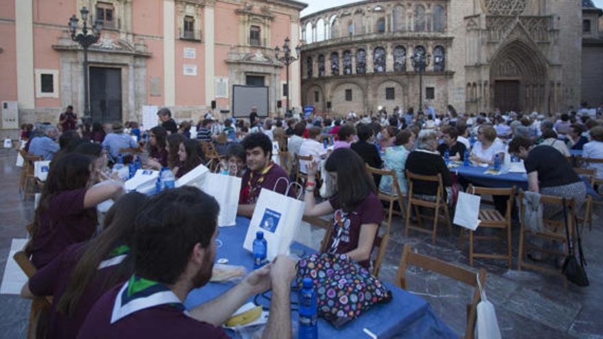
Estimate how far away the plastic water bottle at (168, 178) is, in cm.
436.9
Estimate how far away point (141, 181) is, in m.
4.691
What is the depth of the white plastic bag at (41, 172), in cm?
701.2
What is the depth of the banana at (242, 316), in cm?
190.3
